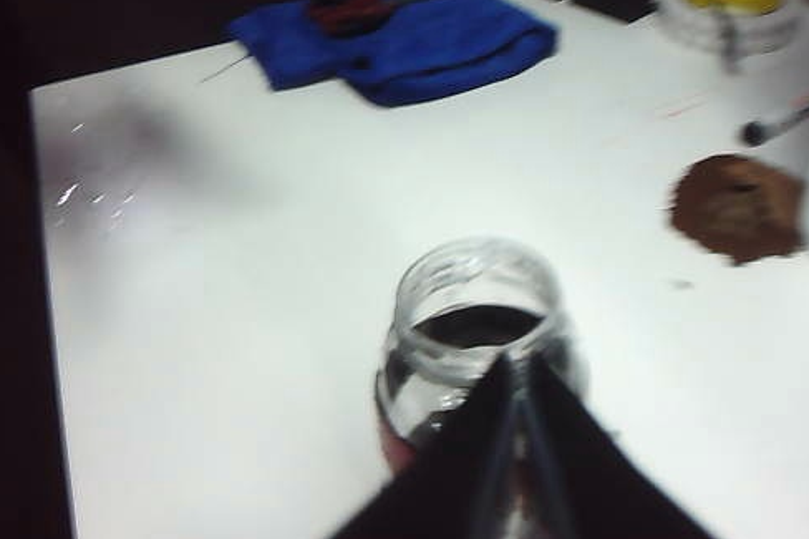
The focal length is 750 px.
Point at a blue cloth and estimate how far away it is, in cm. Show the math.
Position in the image: (441, 47)
Opposite edges: (256, 58), (554, 39)
Apparent size = sqrt((554 - 256)**2 + (58 - 39)**2) = 299 px
True size ~ 23.4 cm
Depth = focal length * true size / apparent size = 750 * 23.4 / 299 = 58.7 cm
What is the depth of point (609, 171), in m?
0.477
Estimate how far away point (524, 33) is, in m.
0.591
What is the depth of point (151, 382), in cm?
34.7
